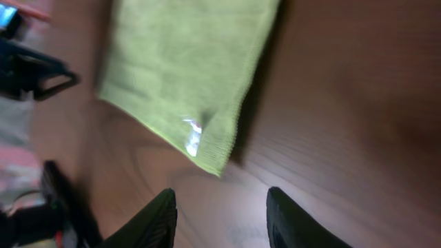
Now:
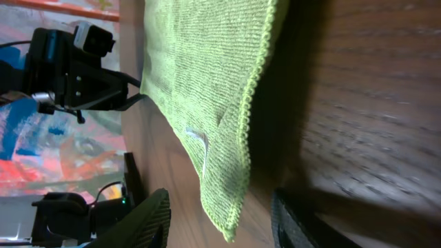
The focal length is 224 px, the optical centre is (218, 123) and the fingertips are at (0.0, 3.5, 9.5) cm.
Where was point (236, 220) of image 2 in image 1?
[224, 165]
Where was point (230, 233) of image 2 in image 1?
[220, 171]
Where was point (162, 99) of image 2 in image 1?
[136, 104]
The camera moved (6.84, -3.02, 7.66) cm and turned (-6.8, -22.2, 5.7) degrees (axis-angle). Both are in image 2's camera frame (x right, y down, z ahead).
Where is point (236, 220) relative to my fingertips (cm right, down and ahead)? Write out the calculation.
In image 1: (224, 165)
Lens distortion: small
Corrected for the turn = (224, 165) rotated by (6.8, 22.2, -5.7) degrees = (319, 135)
Disparity in y = 135 - 220 = -85 px
Pixels from centre = 135 - 123 = 12 px
Depth = (focal length · move down - pixels from centre · move ahead) / disparity = (224 · (-3.02) - 12 · 7.66) / (-85) = (-676.48 - 91.92) / (-85) = -768.4 / (-85) = 9.0 cm
Right of the camera = (x - centre x) · depth / focal length = (236 - 218) · 9.0 / 224 = 0.7 cm
Down from the camera = (y - centre y) · depth / focal length = (220 - 123) · 9.0 / 224 = 3.9 cm
From the fingertips = (right, down, depth) - fingertips = (0.7, 3.9, 9.0) - (0.0, 3.5, 9.5) = (0.7, 0.4, -0.5) cm
Would the fingertips close on that exact spot? yes
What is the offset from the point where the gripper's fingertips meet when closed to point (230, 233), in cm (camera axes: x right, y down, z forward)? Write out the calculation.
In image 1: (220, 171)
Lens distortion: small
Corrected for the turn = (220, 171) rotated by (6.8, 22.2, -5.7) degrees = (315, 141)
Disparity in y = 141 - 233 = -92 px
Pixels from centre = 141 - 123 = 18 px
Depth = (focal length · move down - pixels from centre · move ahead) / disparity = (224 · (-3.02) - 18 · 7.66) / (-92) = (-676.48 - 137.88) / (-92) = -814.36 / (-92) = 8.9 cm
Right of the camera = (x - centre x) · depth / focal length = (230 - 218) · 8.9 / 224 = 0.5 cm
Down from the camera = (y - centre y) · depth / focal length = (233 - 123) · 8.9 / 224 = 4.4 cm
From the fingertips = (right, down, depth) - fingertips = (0.5, 4.4, 8.9) - (0.0, 3.5, 9.5) = (0.5, 0.9, -0.6) cm
Would the fingertips close on that exact spot? yes
